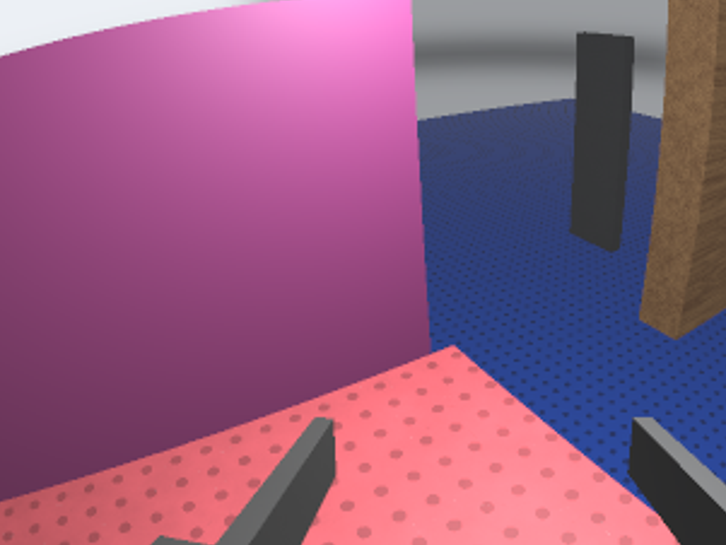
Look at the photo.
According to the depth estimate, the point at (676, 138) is 141.7 centimeters from the camera.
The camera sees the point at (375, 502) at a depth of 45.7 centimeters.
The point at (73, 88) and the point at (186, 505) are 39.8 centimeters apart.
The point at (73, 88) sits 44.4 centimeters from the camera.
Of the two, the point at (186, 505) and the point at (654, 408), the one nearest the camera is the point at (186, 505).
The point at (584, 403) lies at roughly 145.9 centimeters from the camera.
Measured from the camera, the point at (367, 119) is 58.2 centimeters away.
